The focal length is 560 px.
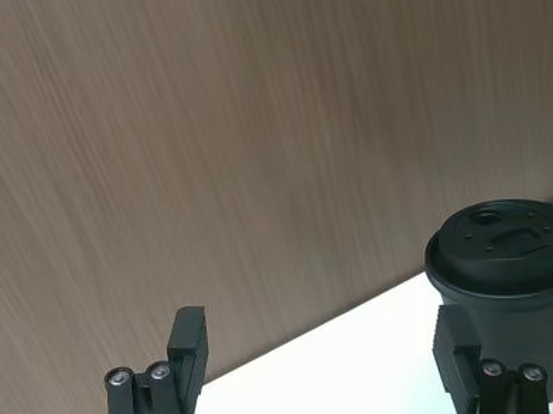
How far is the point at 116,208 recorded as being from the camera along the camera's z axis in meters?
0.363

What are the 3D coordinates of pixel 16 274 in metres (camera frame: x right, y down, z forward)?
(-0.162, 0.042, 0.352)

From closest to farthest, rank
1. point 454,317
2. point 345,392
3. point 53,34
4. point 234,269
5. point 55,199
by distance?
1. point 454,317
2. point 53,34
3. point 55,199
4. point 345,392
5. point 234,269

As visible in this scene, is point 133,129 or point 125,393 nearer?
point 125,393

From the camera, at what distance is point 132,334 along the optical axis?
1.286 feet

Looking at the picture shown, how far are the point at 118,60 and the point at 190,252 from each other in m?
0.136

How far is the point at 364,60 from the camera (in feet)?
1.306

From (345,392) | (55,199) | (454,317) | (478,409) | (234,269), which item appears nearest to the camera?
(478,409)

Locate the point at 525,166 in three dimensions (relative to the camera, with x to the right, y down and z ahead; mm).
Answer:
(224, -37, 490)

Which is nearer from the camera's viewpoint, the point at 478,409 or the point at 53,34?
the point at 478,409

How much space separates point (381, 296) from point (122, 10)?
0.965 ft

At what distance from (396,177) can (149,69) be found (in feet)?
0.677

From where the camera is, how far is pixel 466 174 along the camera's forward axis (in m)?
0.466

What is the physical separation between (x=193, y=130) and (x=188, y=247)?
8.2cm

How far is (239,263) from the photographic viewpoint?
40.8 centimetres

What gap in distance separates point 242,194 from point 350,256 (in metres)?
0.108

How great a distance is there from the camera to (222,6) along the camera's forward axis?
35.1cm

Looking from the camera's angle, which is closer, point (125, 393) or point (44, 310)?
point (125, 393)

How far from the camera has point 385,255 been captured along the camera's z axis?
1.502 ft

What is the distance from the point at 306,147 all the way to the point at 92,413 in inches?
9.55

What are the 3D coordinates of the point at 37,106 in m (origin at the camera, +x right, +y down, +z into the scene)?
(-0.138, -0.058, 0.329)

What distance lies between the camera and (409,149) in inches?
17.18

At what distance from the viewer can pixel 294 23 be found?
0.372m
